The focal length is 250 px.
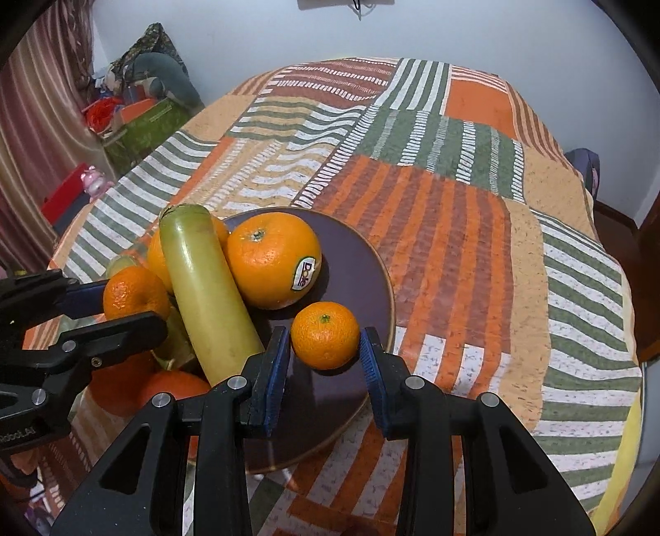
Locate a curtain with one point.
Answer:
[37,123]

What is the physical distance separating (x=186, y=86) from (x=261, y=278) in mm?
1528

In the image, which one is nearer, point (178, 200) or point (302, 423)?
point (302, 423)

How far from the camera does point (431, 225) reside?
0.18m

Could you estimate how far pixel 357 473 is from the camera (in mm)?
96

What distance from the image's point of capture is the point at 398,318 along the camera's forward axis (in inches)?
5.60

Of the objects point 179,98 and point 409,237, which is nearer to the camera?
point 409,237

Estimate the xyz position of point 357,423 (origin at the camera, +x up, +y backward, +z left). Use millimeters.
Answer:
(-76, -112, -17)

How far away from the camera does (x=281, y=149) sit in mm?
290

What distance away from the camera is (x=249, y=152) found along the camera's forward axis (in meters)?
0.30

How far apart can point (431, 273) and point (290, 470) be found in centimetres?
14.4

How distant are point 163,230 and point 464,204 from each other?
22.7 centimetres

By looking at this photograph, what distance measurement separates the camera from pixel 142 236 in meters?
0.26

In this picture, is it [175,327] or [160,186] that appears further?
[160,186]

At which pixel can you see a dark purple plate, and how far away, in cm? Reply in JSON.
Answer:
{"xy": [354, 264], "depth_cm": 15.9}

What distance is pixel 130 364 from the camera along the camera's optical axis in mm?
101

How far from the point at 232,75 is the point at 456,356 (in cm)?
152.2

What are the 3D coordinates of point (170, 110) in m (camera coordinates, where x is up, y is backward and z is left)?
(0.948, -1.060, 0.883)

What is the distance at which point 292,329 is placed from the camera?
0.396 ft
